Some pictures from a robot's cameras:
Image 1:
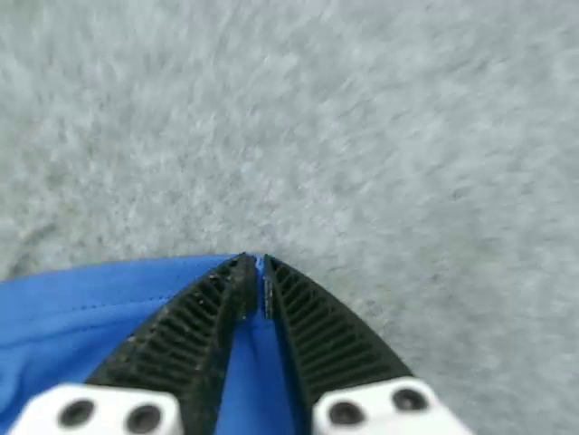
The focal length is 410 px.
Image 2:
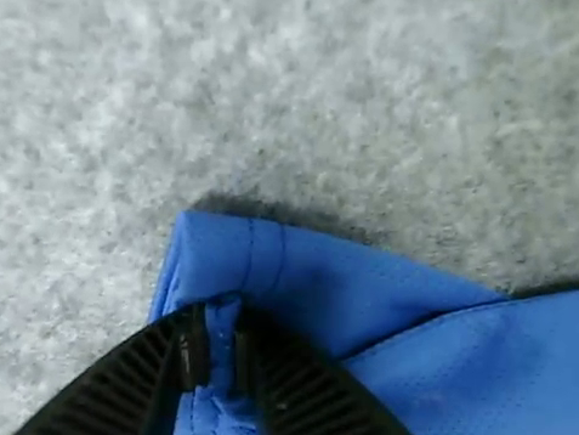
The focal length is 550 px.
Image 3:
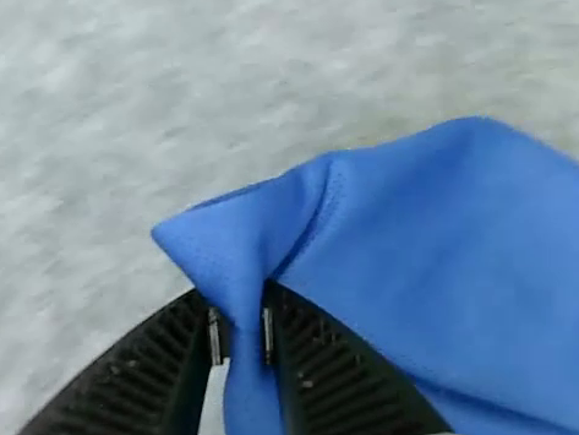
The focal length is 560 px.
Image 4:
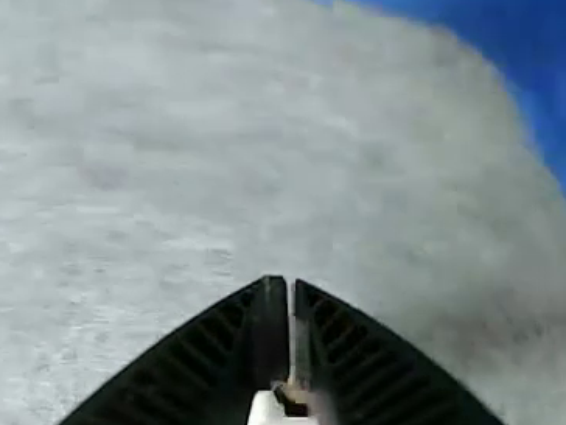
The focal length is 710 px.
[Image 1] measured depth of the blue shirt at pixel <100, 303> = 125 millimeters
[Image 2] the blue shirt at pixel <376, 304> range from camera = 112 millimeters
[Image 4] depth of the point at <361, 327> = 116 millimeters
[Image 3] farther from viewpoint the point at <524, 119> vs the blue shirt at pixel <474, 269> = The point at <524, 119>
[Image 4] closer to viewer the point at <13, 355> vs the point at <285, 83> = The point at <285, 83>
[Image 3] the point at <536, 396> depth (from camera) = 173 millimeters
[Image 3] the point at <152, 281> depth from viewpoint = 200 millimeters
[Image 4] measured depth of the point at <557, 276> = 217 millimeters
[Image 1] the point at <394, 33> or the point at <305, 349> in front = The point at <305, 349>
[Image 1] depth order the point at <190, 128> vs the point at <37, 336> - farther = The point at <190, 128>
